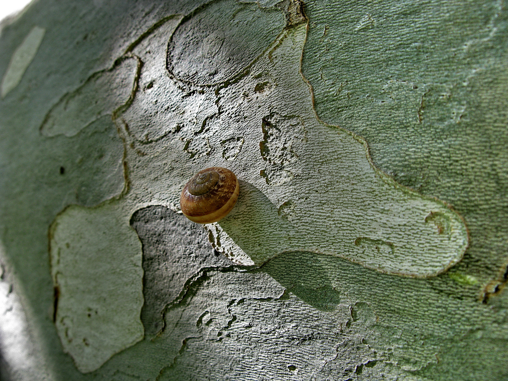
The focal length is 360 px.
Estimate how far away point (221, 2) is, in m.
0.093
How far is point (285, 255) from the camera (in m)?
0.076
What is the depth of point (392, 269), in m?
0.067
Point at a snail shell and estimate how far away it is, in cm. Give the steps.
Position in the image: (210, 195)
Endpoints: (185, 215), (234, 175)
Size in pixels = √((234 - 185)² + (215 - 175)²) = 63 px
True size ≈ 1.4 cm
Depth = focal length × true size / size in pixels = 360 × 1.4 / 63 = 8.0 cm
